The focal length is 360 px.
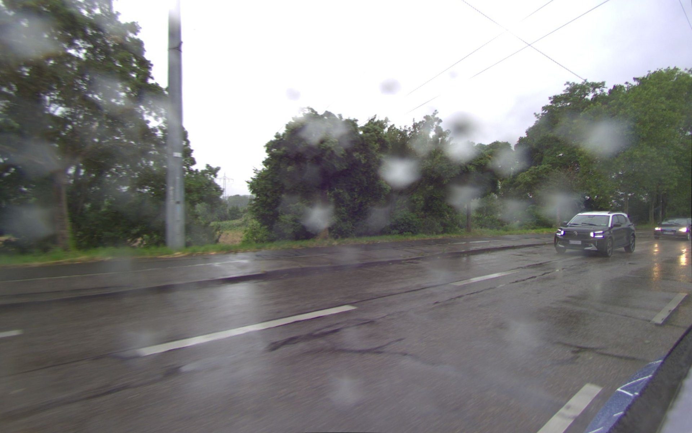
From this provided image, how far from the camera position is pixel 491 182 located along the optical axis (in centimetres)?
2162

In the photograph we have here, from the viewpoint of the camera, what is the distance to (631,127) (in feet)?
97.8

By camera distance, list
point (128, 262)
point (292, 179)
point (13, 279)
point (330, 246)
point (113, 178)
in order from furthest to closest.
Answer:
point (113, 178), point (292, 179), point (330, 246), point (128, 262), point (13, 279)

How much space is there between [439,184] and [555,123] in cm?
3707

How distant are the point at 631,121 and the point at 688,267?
26.0 meters

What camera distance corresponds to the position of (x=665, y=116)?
2903 cm

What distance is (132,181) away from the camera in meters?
14.1

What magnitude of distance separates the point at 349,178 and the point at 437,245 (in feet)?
14.5

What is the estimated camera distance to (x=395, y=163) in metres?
17.4

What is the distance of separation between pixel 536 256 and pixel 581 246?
2208 millimetres

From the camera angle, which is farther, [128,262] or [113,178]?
[113,178]

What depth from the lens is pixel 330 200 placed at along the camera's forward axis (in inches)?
659

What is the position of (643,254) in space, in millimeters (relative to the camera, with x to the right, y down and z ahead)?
(11304, 1503, 13398)

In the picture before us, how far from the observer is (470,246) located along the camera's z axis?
14545mm

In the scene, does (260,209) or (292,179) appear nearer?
(292,179)

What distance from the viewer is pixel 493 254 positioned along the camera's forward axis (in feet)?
43.1

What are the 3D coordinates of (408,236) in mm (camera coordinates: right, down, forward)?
(3094, 1081, 16476)

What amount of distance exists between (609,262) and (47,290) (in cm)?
1425

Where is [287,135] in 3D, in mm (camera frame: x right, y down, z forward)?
(-1766, -2438, 11773)

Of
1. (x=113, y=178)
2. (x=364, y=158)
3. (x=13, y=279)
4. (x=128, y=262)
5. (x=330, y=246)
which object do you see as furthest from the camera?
(x=113, y=178)

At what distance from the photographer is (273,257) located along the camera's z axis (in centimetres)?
1030

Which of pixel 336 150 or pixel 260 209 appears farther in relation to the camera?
pixel 260 209

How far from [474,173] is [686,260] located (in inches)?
345
